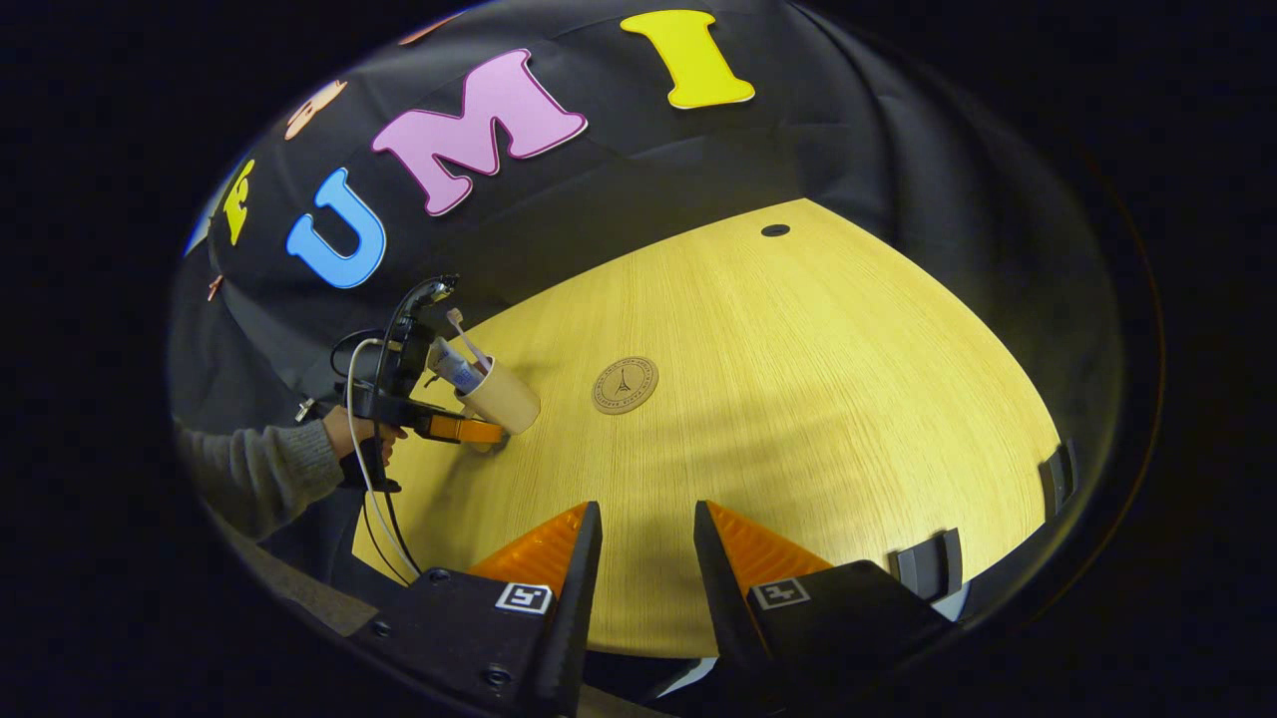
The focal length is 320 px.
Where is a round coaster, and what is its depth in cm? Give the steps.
Position in the image: (627, 380)
Edge pixels: (595, 405), (655, 365)
Apparent size = √((655 − 595)² + (405 − 365)²) = 72 px
Actual size ≈ 9.3 cm
Distance from the camera = focal length × actual size / apparent size = 320 × 9.3 / 72 = 41.3 cm
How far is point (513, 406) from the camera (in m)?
0.397
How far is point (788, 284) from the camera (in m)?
0.389
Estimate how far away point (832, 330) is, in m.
0.307
